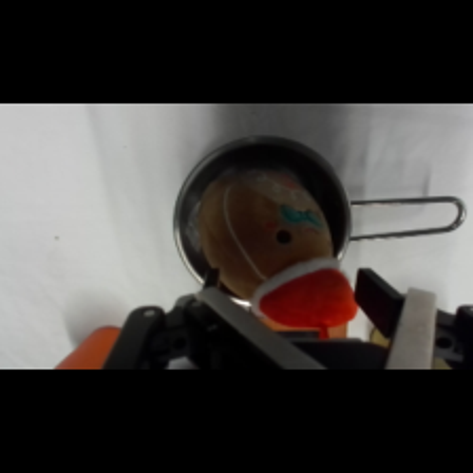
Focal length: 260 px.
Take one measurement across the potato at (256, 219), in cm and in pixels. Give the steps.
Real size ~ 6.9 cm
Endpoints: (234, 176), (282, 270)
Size in the image = sqrt((282 - 234)**2 + (270 - 176)**2) = 106 px
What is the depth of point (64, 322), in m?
0.278
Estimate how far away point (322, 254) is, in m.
0.155
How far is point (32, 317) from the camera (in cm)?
27.7
